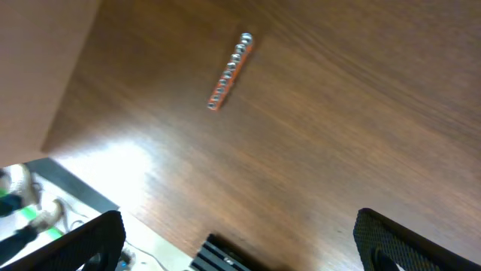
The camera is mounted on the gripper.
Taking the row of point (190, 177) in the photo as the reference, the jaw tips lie below it.
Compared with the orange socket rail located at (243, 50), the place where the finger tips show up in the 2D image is lower.
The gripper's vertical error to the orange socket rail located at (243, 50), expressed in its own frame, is 0.03 m up.
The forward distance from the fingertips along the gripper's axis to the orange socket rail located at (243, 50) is 0.30 m.
